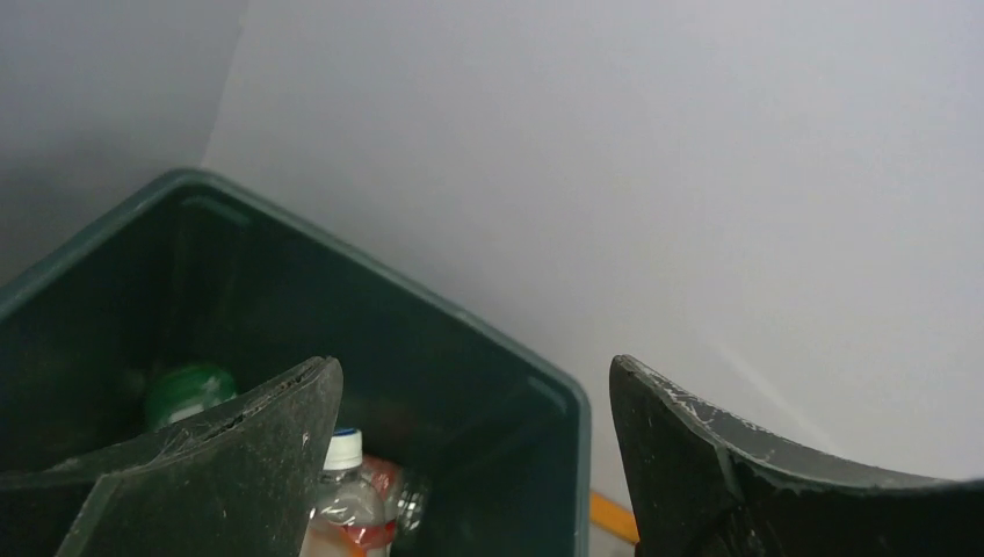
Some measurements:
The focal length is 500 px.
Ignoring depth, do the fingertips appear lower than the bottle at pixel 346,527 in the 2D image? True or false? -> false
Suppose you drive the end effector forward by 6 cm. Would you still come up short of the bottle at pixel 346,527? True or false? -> false
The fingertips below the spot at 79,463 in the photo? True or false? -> false
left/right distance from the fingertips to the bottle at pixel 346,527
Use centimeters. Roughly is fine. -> left by 10 cm
